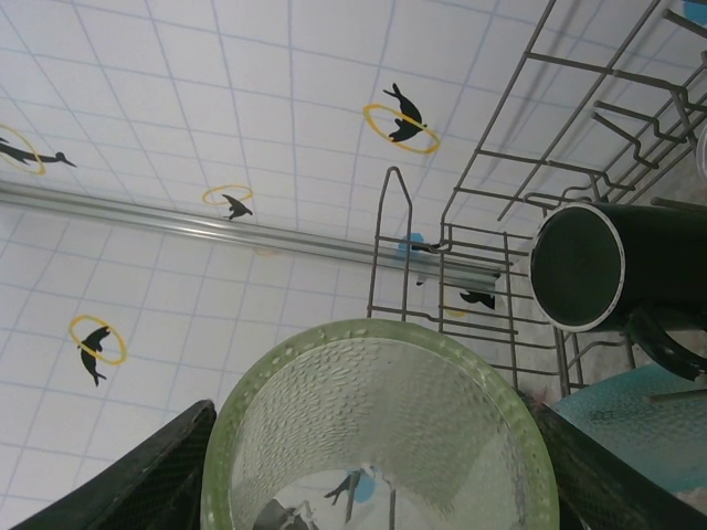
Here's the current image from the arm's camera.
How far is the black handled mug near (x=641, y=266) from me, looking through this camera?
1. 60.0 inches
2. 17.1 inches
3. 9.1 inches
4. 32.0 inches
3. 9.1 inches
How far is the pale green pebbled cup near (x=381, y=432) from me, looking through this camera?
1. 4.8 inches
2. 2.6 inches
1. 4.8 inches
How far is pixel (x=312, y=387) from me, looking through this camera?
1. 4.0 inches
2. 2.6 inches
1. 4.0 inches
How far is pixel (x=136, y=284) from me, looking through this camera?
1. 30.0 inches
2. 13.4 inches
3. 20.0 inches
1. 30.0 inches
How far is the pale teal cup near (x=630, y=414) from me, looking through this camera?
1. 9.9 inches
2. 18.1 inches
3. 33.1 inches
1. 9.9 inches
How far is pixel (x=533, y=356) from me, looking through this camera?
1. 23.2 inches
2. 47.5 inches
1. 23.2 inches
